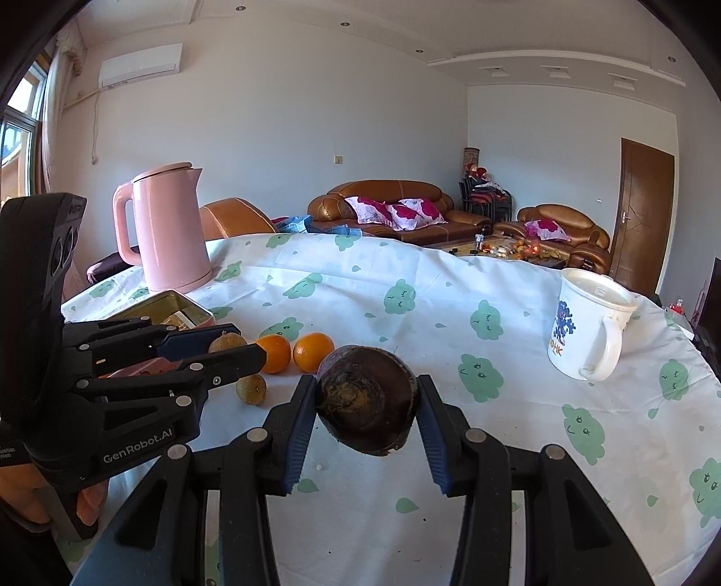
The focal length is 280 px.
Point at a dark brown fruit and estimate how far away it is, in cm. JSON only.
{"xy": [366, 404], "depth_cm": 10.1}
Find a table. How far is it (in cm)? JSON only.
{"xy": [450, 288], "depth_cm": 36.3}
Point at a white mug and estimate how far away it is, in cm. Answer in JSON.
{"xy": [586, 331], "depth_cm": 20.3}
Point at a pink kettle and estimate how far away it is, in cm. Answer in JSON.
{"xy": [166, 230], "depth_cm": 36.7}
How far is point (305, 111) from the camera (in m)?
2.260
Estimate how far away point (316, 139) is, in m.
2.471
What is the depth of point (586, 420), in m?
0.173
